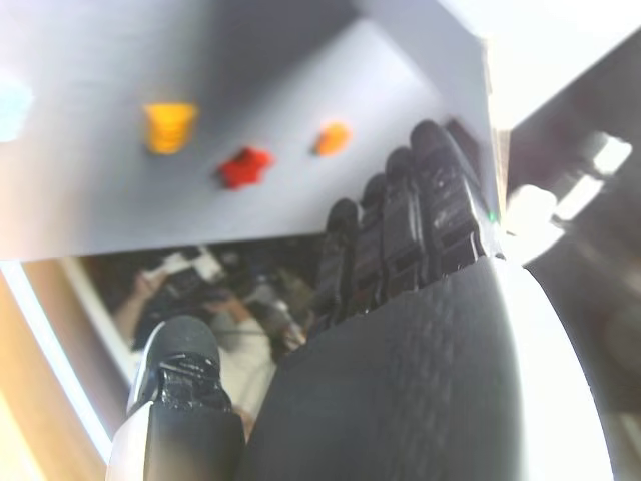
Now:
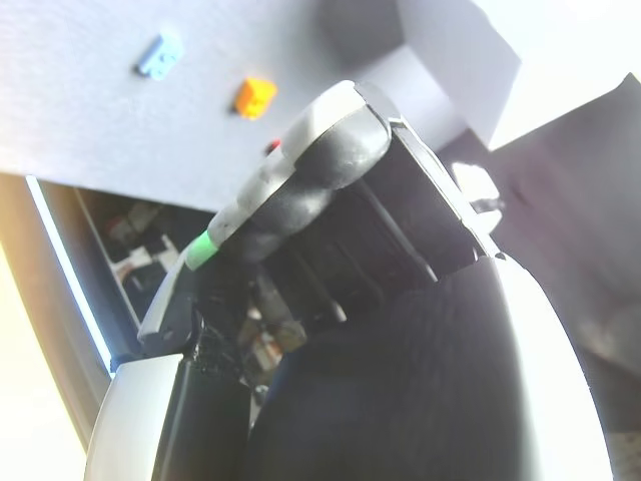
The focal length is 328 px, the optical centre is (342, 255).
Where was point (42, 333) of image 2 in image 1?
[15, 402]
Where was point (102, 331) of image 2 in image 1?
[83, 386]
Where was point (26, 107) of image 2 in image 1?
out of view
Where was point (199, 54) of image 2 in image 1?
[60, 96]
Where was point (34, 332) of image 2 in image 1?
[6, 403]
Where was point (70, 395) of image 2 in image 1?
[51, 465]
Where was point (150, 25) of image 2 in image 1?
out of view
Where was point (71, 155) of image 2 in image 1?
out of view
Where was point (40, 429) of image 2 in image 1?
out of view
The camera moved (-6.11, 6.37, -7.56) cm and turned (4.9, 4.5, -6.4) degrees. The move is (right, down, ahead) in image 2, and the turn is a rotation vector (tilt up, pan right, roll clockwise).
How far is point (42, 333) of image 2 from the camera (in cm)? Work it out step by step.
In image 1: (15, 402)
Lens distortion: too large to triangulate
Depth ≈ 41.9 cm
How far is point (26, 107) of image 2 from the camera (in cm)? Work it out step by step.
In image 1: out of view, so can't triangulate
Depth ≈ 23.2 cm
